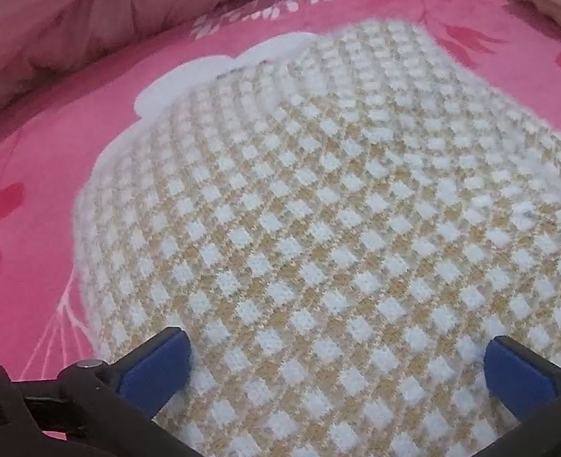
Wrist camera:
Input: Less than 30 cm from the camera: is that where the folded checked garment near (400,243) is?
Output: Yes.
Input: Find the depth of the spot at pixel (513,439).
Output: Approx. 6.7 cm.
Input: distance from the folded checked garment near (400,243) to the pink flowered bed cover near (21,167)?
Output: Approx. 39.7 cm.
Input: How far is the pink flowered bed cover near (21,167) from where the picture was taken?
Output: Approx. 41.6 cm.
Input: Judging by depth only, is the spot at pixel (151,308) nearer to the viewer than the spot at pixel (72,95)?
Output: Yes.
Input: What is the depth value of the spot at pixel (495,262)?
Output: Approx. 15.5 cm.
Input: quick check: the spot at pixel (417,432) or the spot at pixel (395,186) closer to cam?
Output: The spot at pixel (417,432).
Input: From this vantage point, how far off is the spot at pixel (277,260)?
Output: Approx. 16.5 cm.
